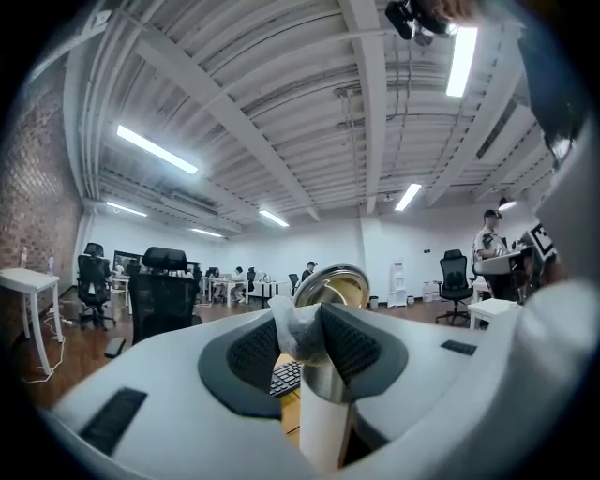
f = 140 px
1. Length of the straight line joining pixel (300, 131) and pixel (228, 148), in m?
approximately 1.169 meters
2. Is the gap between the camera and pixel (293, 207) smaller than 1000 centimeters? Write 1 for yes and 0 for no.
1
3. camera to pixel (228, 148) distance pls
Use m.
approximately 1.899 meters
